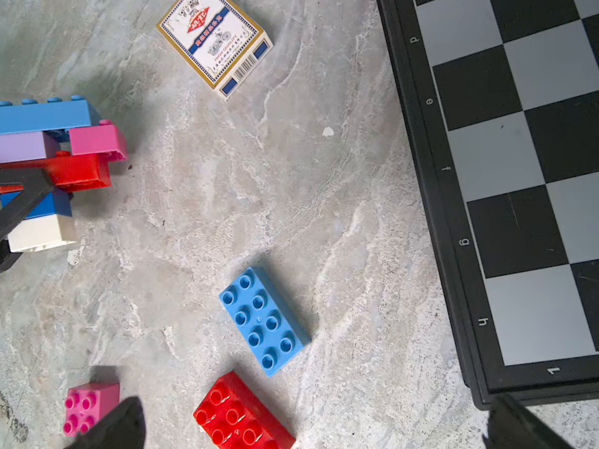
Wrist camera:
Input: The small pink square brick seen at (91, 139) — how much sideways and how much up or down to line up (meters)? Answer in a sentence.
Output: Centering the claw on the small pink square brick seen at (91, 139) means moving it 0.169 m to the left and 0.019 m up.
Input: How far away does the small pink square brick seen at (91, 139) sit from the point where this was shot (meters)? Answer in a sentence.
Output: The small pink square brick seen at (91, 139) appears at a camera distance of 0.261 m.
Input: Does aligning the hand with the light blue brick seen at (272, 332) involve moving right?
Output: No
Input: Is the light blue brick seen at (272, 332) still farther away than 0.04 m along the line the tool tip is pointing?
Output: Yes
